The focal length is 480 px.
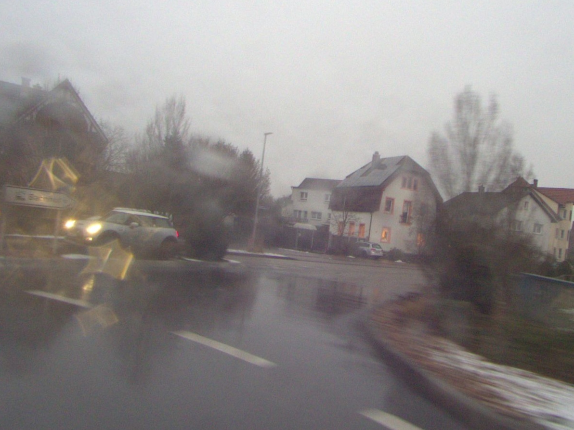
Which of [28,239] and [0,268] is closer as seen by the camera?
[0,268]

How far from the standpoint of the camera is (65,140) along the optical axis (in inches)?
859

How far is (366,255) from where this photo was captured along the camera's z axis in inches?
1687

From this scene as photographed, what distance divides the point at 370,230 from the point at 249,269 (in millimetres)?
32467

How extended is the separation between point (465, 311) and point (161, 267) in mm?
8872

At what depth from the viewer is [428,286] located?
14511 mm

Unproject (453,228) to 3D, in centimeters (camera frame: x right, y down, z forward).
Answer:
(472, 37, 1309)

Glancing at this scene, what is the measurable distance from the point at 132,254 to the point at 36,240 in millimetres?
5333

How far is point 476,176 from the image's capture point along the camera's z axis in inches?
475

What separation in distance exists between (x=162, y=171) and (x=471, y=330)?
754 inches

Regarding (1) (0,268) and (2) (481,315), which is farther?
(1) (0,268)

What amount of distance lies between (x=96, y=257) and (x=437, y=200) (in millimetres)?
8894

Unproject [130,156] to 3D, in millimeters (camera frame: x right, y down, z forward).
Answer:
(-7154, -2569, 22661)

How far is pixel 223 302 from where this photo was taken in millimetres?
16114

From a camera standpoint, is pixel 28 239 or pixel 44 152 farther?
pixel 44 152

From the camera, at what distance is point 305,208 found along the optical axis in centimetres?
7187

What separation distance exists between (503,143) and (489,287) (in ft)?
16.4

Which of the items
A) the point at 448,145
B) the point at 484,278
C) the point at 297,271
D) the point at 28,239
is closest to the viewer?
the point at 484,278

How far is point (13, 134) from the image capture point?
2193cm

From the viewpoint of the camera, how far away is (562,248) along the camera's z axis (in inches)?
2757

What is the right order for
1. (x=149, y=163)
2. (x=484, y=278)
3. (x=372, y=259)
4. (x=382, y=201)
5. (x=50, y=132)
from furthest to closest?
(x=382, y=201) → (x=372, y=259) → (x=149, y=163) → (x=50, y=132) → (x=484, y=278)

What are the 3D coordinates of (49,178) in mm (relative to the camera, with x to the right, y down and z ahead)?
(-10664, -1580, 22571)

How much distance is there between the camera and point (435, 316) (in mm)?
8104
